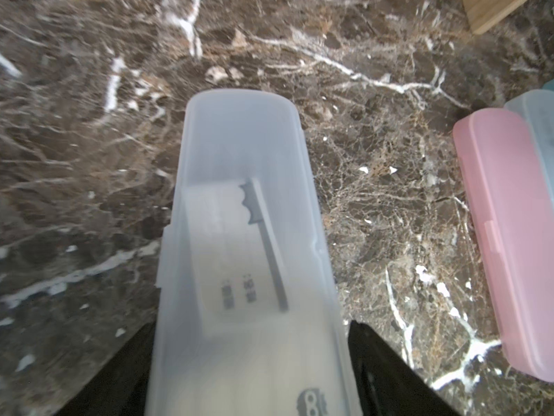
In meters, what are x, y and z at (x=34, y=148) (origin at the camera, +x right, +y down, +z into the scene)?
(-0.140, -0.032, 0.124)

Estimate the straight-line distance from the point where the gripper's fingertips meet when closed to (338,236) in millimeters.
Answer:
99

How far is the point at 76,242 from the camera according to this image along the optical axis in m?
0.125

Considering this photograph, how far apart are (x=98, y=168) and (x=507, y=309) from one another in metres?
0.316

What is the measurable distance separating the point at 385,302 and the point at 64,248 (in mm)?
211

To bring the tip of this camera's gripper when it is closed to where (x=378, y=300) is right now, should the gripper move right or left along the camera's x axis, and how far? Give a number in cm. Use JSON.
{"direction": "right", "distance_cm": 8.0}

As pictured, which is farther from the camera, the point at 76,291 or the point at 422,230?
the point at 422,230

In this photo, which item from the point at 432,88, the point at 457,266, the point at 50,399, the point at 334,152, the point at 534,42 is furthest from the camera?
the point at 534,42

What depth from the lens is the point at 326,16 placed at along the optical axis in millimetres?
205

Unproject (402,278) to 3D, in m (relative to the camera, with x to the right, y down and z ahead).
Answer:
(0.096, 0.051, 0.188)

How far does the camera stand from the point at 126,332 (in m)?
0.126

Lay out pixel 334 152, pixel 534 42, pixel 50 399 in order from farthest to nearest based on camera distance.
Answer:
pixel 534 42 → pixel 334 152 → pixel 50 399

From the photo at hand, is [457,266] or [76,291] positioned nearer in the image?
[76,291]

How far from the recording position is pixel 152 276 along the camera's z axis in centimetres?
13.4

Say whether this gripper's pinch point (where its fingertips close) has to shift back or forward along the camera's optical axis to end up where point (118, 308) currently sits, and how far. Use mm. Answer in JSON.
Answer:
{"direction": "forward", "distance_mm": 30}

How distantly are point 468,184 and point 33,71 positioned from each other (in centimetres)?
33.7

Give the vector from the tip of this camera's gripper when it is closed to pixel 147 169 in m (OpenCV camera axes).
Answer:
(-0.075, -0.071, 0.045)

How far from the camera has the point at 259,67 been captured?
0.177 metres

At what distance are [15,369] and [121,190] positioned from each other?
0.318 feet

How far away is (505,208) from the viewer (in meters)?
0.211

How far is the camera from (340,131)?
0.191 m

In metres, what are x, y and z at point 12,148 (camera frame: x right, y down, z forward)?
(-0.150, -0.031, 0.121)

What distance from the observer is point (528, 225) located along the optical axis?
21.6cm

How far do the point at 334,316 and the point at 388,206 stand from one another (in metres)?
0.124

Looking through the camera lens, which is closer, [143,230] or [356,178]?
[143,230]

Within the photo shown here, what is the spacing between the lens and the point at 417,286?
0.627 ft

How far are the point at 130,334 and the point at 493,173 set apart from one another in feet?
0.969
